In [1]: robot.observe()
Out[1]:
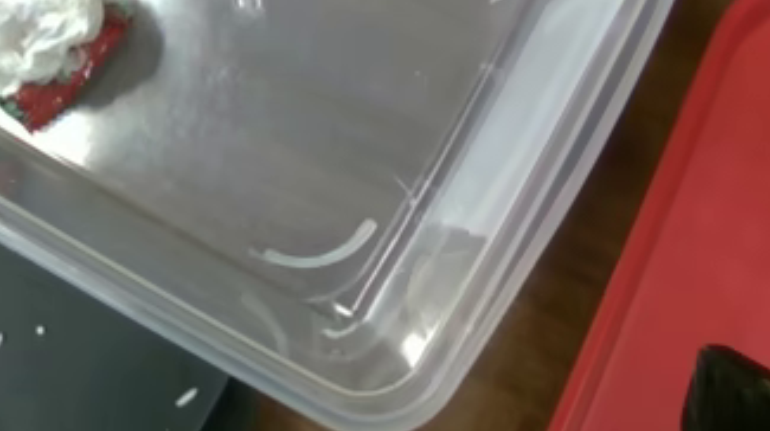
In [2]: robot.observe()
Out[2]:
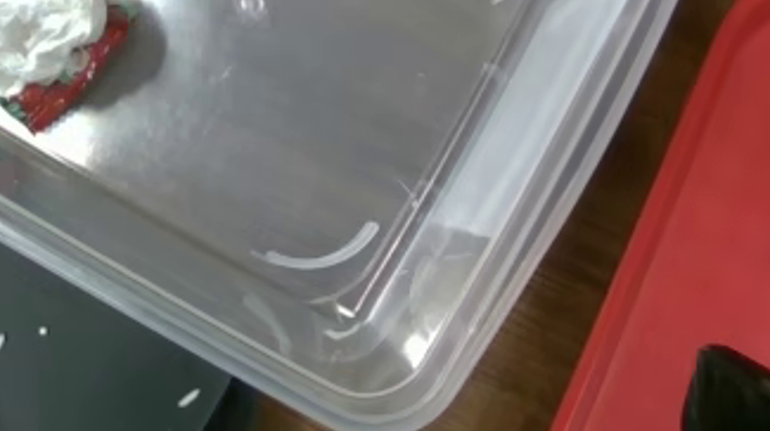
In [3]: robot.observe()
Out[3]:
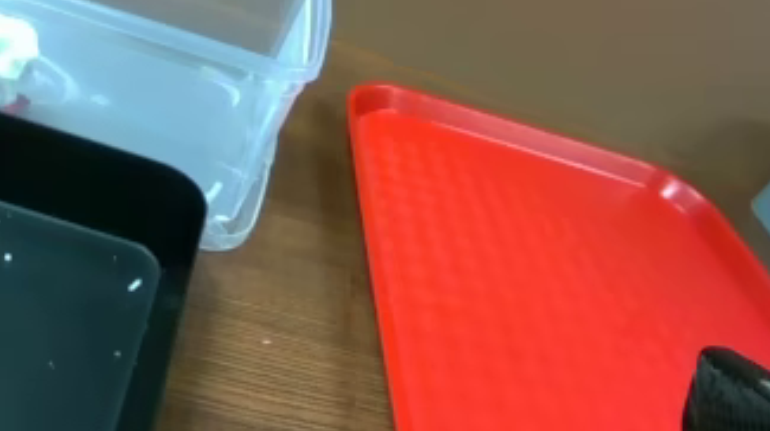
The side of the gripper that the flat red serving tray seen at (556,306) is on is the right.
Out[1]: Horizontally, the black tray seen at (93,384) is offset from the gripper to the left.
